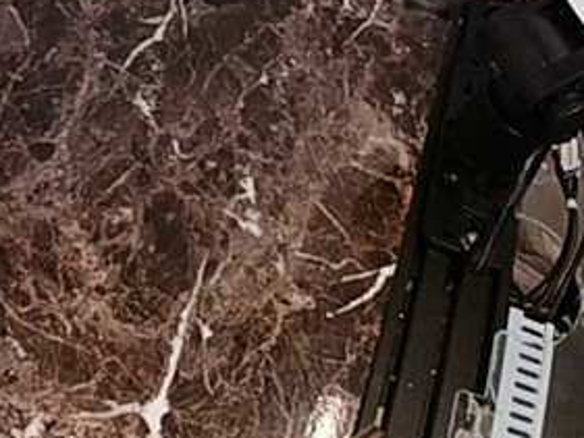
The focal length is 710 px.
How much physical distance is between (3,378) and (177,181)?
0.167 m

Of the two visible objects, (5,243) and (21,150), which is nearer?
(5,243)

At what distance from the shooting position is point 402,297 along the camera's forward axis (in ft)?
1.513

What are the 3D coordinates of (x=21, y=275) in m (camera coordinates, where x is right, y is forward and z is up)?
(-0.155, 0.390, -0.034)

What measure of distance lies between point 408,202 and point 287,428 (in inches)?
7.41

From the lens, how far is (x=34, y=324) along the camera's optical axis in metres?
0.379

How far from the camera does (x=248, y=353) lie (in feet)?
1.349

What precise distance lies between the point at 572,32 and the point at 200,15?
275 mm

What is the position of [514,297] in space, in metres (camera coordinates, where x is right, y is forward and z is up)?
(0.157, 0.486, -0.057)

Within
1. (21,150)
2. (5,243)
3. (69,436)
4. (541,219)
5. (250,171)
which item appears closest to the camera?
(69,436)

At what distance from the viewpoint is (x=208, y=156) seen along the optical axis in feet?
1.536

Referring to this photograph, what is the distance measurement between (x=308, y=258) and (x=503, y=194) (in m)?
0.162

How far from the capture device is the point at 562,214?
1.736 ft

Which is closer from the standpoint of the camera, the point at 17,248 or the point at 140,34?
the point at 17,248

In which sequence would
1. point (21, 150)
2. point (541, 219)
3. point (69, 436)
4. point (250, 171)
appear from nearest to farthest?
point (69, 436) → point (21, 150) → point (250, 171) → point (541, 219)

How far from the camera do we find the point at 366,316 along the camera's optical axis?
0.445 metres

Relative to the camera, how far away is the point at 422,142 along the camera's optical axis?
534mm

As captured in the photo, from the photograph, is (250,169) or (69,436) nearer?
(69,436)

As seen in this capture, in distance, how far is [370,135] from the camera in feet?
1.704

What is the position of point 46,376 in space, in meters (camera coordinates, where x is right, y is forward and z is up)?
(-0.133, 0.367, -0.087)

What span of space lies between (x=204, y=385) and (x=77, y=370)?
71mm

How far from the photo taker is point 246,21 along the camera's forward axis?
0.538 meters

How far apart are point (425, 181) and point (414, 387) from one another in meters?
0.156
